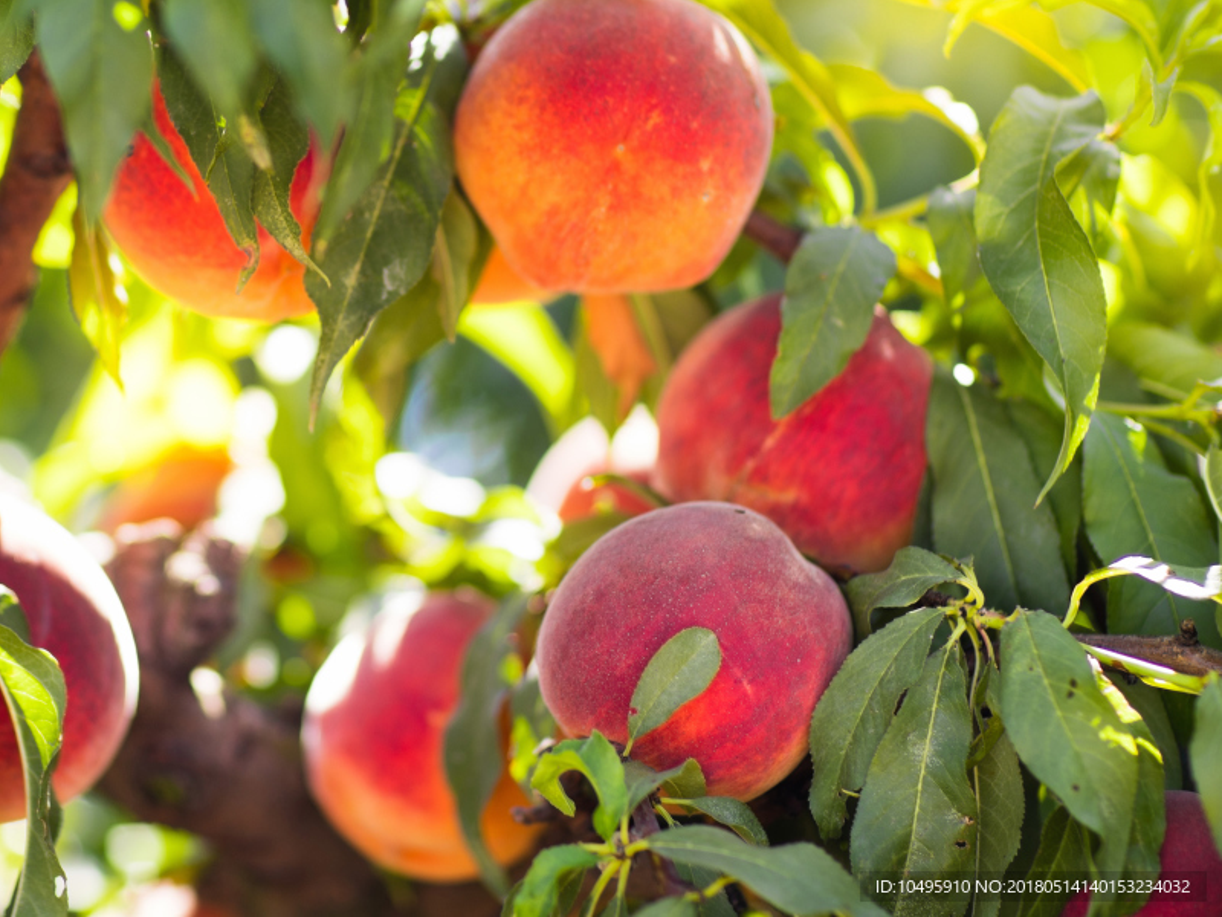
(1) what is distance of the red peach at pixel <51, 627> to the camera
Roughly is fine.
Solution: 37 centimetres
